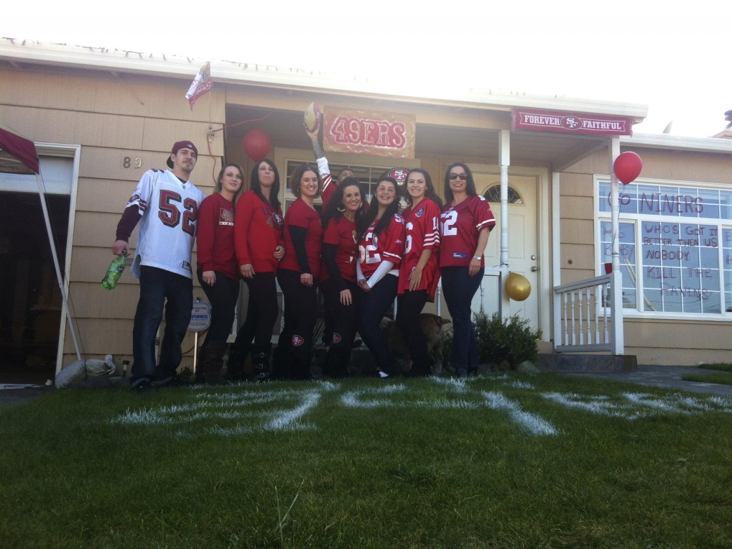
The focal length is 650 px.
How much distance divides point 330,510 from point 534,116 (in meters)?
6.22

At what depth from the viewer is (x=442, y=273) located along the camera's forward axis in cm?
559

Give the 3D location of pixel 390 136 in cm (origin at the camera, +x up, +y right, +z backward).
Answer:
(157, 28, -744)

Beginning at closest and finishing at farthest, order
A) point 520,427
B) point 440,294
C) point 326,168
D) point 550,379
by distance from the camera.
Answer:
point 520,427, point 550,379, point 326,168, point 440,294

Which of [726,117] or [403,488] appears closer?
[403,488]

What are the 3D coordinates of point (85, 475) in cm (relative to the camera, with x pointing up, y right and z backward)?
(-77, -107, -249)

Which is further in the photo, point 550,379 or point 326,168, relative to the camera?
point 326,168

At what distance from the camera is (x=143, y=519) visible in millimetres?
2029

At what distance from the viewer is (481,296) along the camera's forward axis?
870cm

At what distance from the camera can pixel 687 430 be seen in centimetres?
311

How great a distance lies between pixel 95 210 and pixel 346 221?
279 centimetres

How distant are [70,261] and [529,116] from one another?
5152 mm

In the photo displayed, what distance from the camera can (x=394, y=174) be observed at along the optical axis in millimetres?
6102

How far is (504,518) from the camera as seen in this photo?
6.71 ft

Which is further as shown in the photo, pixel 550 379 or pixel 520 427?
pixel 550 379

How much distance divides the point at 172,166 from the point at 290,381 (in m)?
1.95

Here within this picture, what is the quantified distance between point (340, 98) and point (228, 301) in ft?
10.3

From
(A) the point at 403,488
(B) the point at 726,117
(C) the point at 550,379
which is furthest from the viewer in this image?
(B) the point at 726,117

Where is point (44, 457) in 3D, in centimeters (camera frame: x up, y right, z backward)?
(-77, -134, -273)

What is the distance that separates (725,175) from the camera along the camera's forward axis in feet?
30.9

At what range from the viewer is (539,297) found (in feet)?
28.8

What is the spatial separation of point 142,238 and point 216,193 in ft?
2.49

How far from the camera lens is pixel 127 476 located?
2457 mm
